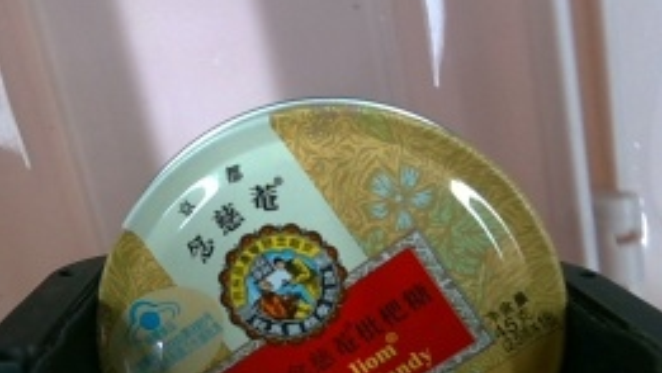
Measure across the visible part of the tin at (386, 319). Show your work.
Actual size ≈ 6.2 cm
Endpoints: (100, 319), (561, 319)
Size in pixels = 561 − 100 = 461 px
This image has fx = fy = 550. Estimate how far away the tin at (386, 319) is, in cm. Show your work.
Distance = focal length × actual size / size in pixels = 550 × 6.2 / 461 = 7.4 cm
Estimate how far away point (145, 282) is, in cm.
7.2
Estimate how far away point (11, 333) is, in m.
0.068
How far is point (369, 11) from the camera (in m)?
0.228
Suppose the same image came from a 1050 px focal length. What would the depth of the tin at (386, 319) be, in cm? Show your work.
Distance = focal length × actual size / size in pixels = 1050 × 6.2 / 461 = 14.1 cm
